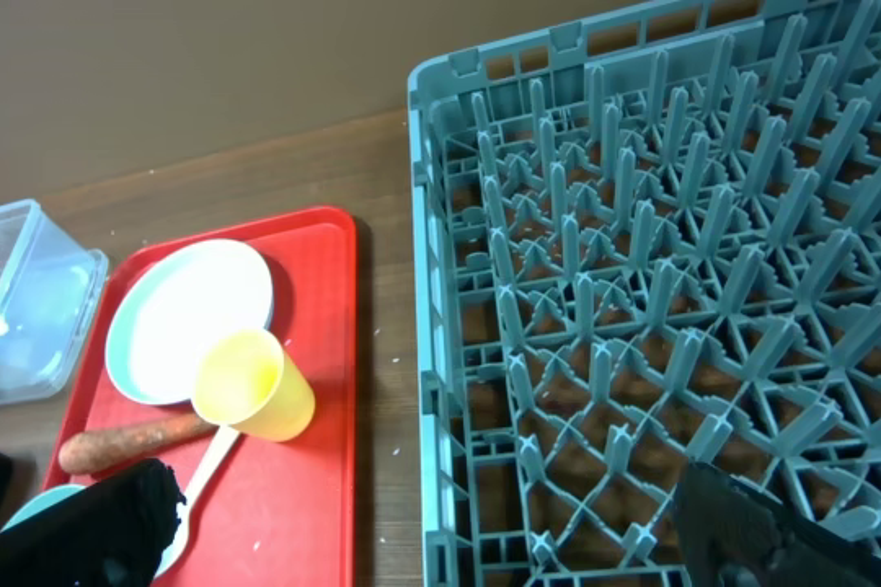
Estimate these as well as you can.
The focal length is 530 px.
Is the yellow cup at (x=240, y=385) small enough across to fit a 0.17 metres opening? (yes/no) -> yes
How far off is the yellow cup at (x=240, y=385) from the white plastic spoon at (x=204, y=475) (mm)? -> Somewhere around 89 millimetres.
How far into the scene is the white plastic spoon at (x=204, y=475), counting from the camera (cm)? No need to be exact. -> 44 centimetres or so.
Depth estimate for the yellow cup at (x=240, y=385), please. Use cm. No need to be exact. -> The camera is 42 centimetres from the yellow cup at (x=240, y=385).
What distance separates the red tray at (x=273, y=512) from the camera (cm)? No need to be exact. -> I'd say 42 centimetres.
